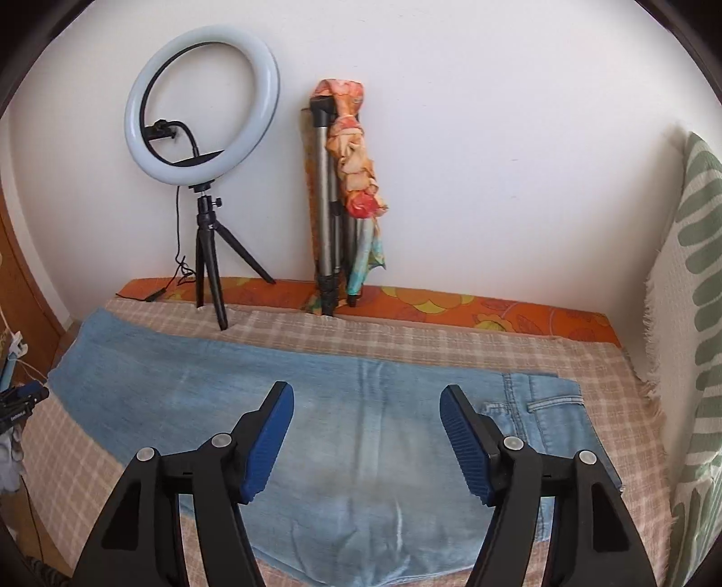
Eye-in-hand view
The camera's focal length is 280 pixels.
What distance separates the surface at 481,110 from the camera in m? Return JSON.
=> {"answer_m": 0.280}
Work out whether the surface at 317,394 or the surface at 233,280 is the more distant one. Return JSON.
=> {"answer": "surface at 233,280"}
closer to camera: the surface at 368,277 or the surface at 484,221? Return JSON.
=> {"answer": "surface at 484,221"}
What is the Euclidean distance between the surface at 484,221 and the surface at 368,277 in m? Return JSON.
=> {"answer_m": 0.222}
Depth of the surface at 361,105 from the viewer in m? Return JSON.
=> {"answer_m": 0.306}
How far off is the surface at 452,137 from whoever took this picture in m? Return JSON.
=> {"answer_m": 0.316}
